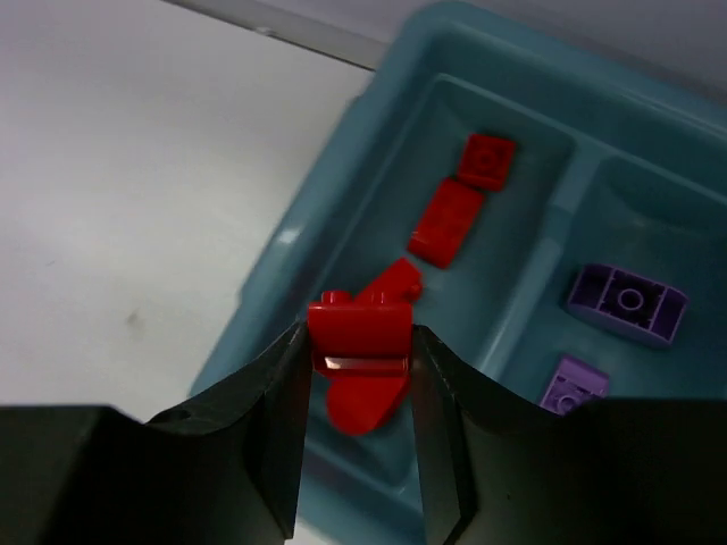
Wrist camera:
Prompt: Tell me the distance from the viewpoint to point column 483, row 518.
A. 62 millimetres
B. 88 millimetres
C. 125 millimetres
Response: A

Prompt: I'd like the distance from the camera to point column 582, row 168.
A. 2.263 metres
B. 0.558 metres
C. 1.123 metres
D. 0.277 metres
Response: D

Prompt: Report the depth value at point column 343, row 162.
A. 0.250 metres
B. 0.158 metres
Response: A

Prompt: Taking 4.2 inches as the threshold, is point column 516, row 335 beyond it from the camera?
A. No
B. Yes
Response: B

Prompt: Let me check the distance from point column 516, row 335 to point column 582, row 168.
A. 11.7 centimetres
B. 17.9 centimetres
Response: A

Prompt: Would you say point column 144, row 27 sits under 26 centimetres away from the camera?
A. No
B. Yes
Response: A

